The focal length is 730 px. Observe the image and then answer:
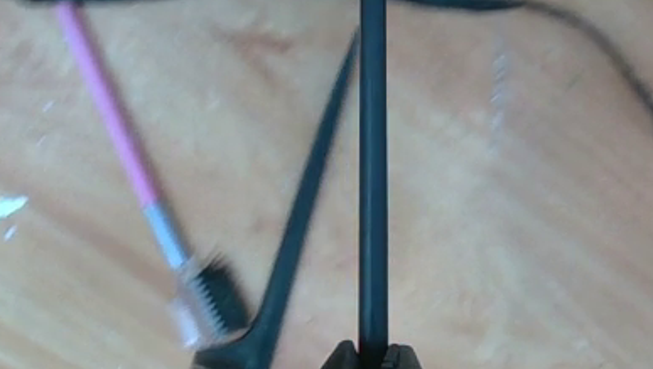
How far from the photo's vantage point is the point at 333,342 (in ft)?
0.774

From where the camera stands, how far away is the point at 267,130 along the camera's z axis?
0.714 feet

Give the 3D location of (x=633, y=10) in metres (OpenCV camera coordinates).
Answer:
(0.087, -0.049, 0.203)

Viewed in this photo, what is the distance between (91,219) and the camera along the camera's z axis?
228mm

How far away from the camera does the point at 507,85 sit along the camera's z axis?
0.689 ft

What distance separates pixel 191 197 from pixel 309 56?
5.5 centimetres

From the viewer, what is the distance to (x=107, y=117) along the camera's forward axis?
0.219 m

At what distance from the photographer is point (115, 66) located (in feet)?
0.705

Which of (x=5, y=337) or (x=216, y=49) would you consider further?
(x=5, y=337)

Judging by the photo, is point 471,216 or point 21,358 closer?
point 471,216

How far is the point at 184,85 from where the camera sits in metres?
0.215

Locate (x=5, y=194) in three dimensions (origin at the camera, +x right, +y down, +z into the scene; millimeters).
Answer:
(-94, 4, 227)

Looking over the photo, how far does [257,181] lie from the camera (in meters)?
0.222

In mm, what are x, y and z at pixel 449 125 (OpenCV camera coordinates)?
(37, -17, 214)

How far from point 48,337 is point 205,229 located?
0.212 feet

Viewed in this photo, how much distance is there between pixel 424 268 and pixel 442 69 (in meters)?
0.062

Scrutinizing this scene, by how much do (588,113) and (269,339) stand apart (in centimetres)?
12.2

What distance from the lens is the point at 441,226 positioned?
0.731ft

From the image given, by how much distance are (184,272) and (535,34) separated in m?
0.127
